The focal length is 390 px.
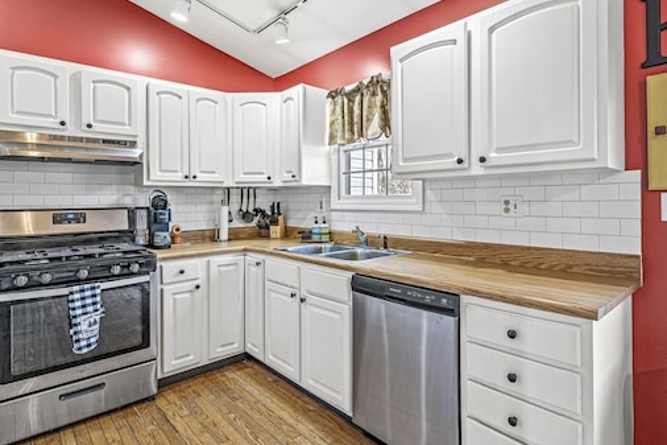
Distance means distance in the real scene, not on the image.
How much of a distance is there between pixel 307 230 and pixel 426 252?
1.38 m

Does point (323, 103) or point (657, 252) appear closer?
point (657, 252)

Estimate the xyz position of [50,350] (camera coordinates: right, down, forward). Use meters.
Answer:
(-1.62, 0.73, 2.39)

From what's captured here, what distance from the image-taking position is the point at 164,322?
2834 mm

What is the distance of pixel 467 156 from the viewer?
1989 millimetres

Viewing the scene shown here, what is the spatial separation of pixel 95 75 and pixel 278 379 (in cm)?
252

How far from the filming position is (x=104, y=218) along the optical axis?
10.1ft

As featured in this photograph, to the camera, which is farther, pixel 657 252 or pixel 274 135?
pixel 274 135

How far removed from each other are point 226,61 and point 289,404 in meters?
3.07

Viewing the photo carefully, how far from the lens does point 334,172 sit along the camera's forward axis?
342cm

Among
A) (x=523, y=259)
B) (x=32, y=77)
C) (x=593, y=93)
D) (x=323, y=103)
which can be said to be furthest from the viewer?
(x=323, y=103)

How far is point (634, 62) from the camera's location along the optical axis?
5.44 feet

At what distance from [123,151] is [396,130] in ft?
6.51

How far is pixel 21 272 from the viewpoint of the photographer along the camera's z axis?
227 centimetres

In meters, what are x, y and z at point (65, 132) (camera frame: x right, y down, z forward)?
(-1.81, -0.61, 2.72)

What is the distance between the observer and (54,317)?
93.8 inches

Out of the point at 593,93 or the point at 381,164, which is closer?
the point at 593,93

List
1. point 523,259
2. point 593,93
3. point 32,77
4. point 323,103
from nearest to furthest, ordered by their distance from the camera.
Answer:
1. point 593,93
2. point 523,259
3. point 32,77
4. point 323,103

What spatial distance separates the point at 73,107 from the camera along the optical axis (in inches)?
109

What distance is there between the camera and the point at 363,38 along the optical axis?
3.04 m

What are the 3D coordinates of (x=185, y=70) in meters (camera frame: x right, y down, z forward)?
(-1.33, -1.38, 3.53)

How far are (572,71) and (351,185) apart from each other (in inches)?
80.1

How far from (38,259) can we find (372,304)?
200 centimetres
